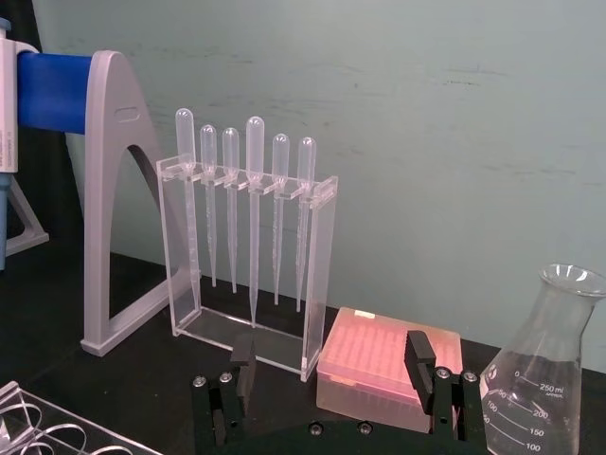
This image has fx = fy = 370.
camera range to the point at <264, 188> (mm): 306
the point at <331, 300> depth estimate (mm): 814
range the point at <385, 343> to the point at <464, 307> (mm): 462
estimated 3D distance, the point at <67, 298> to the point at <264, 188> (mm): 321
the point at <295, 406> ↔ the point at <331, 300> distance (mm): 488
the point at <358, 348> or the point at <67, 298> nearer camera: point at <358, 348>
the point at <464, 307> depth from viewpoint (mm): 719
